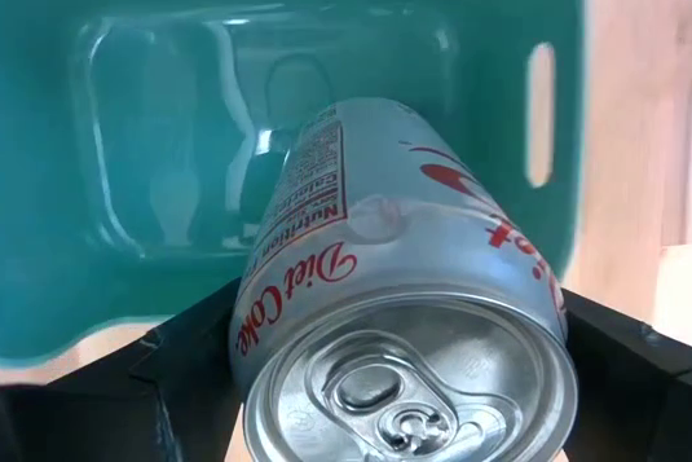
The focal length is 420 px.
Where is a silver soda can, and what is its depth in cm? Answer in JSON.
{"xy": [401, 364], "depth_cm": 6.8}
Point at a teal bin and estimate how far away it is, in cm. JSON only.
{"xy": [140, 97], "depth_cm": 16.3}
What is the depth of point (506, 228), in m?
0.076
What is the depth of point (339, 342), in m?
0.065
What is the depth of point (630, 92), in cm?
17.0
